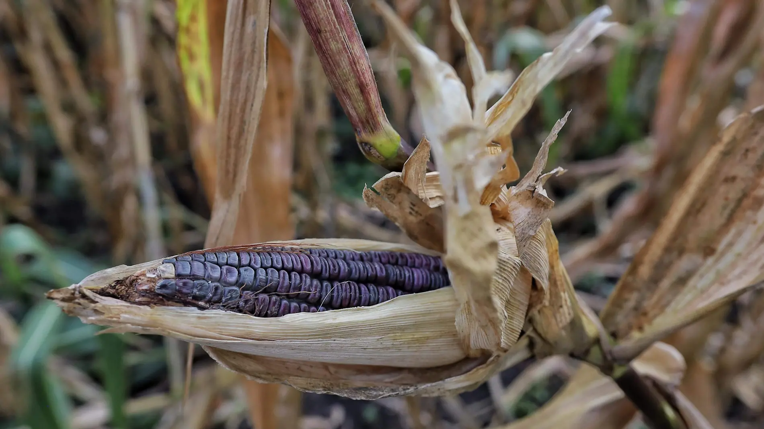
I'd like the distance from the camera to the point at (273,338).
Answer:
0.204 meters
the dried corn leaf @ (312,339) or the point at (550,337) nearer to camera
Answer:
the dried corn leaf @ (312,339)
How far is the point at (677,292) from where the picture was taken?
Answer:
0.273 meters
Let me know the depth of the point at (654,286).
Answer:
0.276 meters
